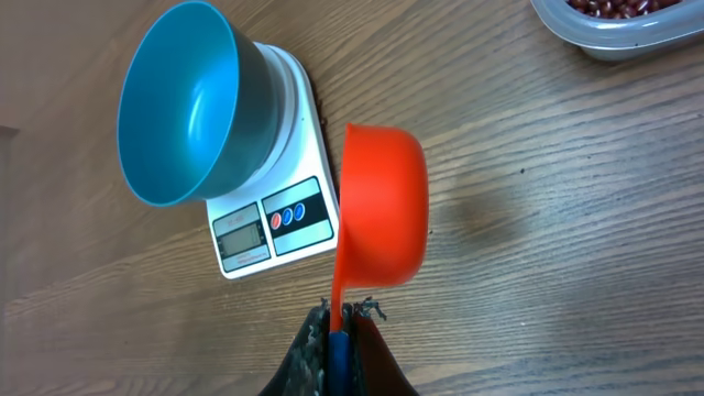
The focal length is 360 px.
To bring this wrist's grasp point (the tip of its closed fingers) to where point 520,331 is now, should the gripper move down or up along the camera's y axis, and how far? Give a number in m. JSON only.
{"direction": "down", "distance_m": 0.053}

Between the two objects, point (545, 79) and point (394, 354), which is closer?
point (545, 79)

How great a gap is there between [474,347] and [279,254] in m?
0.176

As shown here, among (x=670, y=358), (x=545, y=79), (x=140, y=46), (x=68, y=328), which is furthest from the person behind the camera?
(x=68, y=328)

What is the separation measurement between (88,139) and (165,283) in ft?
1.101

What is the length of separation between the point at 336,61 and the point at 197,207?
23.4 centimetres

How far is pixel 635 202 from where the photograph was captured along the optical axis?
0.204 meters

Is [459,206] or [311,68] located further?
[311,68]

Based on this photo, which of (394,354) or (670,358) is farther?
(394,354)

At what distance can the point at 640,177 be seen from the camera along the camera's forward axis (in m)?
0.204

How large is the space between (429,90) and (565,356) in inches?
7.98

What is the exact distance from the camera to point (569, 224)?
220mm

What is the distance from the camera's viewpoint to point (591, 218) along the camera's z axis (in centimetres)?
21.4

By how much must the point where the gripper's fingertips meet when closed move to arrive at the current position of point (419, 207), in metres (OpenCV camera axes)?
(0.021, -0.032, 0.010)

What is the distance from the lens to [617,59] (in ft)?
0.693

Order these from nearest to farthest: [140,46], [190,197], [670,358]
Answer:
1. [670,358]
2. [190,197]
3. [140,46]

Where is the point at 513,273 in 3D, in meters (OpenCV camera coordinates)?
(0.108, 0.051, 0.235)

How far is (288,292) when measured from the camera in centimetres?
33.5

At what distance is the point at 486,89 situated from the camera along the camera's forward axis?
0.836 feet

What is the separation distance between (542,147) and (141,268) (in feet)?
1.598

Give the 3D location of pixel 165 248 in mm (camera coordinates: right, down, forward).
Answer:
(-231, 66, 448)

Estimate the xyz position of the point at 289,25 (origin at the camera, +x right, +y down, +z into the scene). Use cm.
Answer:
(-6.1, -17.6, 36.8)

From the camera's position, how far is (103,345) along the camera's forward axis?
19.93 inches

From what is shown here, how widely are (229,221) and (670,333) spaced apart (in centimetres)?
33.9

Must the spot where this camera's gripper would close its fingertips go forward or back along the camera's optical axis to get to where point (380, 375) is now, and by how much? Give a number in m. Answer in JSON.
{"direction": "back", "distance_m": 0.035}

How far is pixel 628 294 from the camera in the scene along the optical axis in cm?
20.2

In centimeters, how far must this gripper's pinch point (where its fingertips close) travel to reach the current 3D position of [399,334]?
19.6
